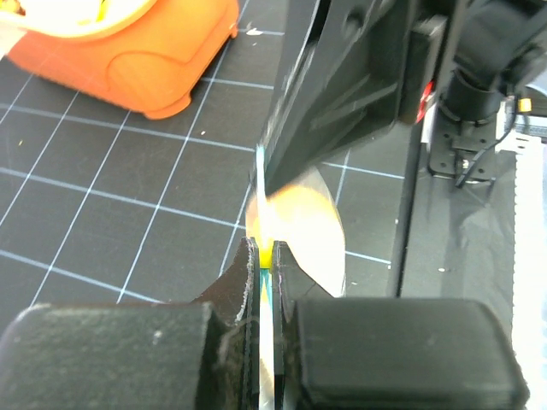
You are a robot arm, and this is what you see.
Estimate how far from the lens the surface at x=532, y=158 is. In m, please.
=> Looks like 0.379m.
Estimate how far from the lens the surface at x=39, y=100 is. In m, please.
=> Looks like 0.530m.
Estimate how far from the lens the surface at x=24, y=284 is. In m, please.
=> Looks like 0.411m.
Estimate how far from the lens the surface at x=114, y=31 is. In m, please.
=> Looks like 0.324m.
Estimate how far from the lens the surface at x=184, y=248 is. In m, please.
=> Looks like 0.400m.
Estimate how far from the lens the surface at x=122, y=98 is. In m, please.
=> Looks like 0.438m.
